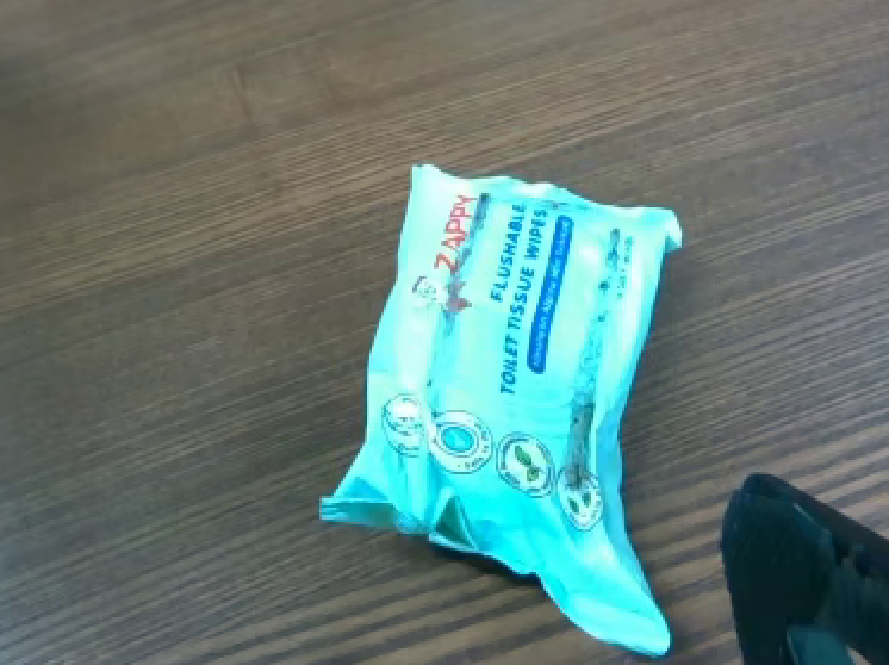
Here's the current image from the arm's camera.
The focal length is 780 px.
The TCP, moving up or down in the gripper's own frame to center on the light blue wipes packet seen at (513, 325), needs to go 0.029 meters down.
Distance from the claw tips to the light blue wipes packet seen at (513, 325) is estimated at 0.106 meters.
